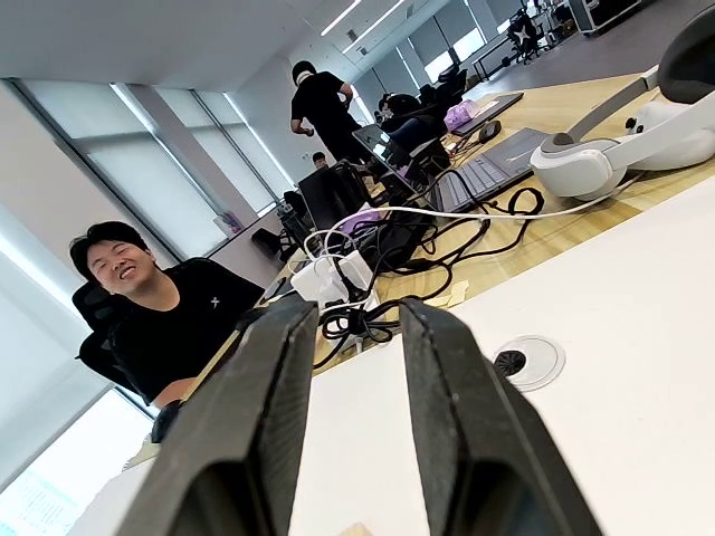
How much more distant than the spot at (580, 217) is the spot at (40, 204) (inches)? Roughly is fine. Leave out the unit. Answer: 40
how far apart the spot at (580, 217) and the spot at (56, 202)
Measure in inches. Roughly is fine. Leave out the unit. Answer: 75
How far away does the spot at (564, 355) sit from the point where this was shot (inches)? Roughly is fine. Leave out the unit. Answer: 10
